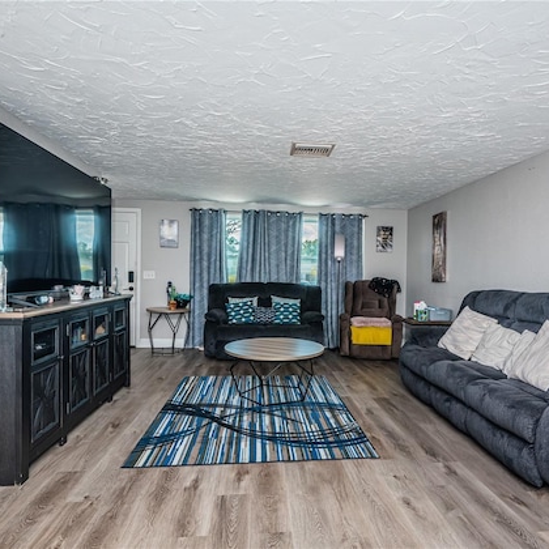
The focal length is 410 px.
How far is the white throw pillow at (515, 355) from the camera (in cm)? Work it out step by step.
Edge pixels: (530, 330), (506, 375)
True size: about 39.7 cm
Size in the image = sqrt((530 - 506)^2 + (375 - 330)^2) = 51 px
Distance from the camera = focal length * true size / size in the image = 410 * 39.7 / 51 = 319.2 cm
